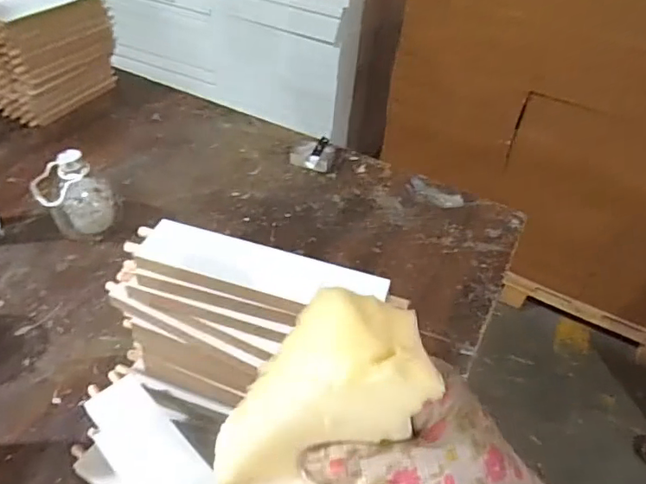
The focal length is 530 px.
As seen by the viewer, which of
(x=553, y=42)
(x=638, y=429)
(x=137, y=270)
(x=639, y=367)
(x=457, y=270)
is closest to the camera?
(x=137, y=270)

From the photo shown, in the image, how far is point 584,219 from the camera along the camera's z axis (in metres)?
1.695

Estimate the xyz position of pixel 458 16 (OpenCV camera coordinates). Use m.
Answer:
(0.357, -0.592, 1.380)

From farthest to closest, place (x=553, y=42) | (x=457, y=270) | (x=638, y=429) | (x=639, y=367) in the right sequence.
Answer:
(x=639, y=367) → (x=638, y=429) → (x=553, y=42) → (x=457, y=270)

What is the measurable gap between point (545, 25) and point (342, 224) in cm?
85.3

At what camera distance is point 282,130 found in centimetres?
100.4

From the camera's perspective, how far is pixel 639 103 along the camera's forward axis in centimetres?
128.3

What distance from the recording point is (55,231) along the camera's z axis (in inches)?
29.70

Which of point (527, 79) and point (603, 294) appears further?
point (603, 294)

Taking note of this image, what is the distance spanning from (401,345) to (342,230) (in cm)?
59.3

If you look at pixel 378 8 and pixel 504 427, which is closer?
pixel 504 427

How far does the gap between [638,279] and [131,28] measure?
72.20 inches

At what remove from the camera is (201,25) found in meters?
1.674

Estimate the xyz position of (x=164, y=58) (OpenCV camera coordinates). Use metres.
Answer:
(-0.533, -0.619, 1.767)

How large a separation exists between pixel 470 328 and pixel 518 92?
0.919 m

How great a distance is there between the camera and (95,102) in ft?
3.253

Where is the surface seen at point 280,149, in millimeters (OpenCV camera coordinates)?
(-77, -168, 951)

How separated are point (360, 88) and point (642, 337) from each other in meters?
1.202

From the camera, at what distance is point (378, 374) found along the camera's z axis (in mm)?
200

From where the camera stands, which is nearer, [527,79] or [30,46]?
[30,46]

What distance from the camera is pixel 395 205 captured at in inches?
33.76

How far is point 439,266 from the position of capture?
76.0 cm

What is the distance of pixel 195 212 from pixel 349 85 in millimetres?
1062
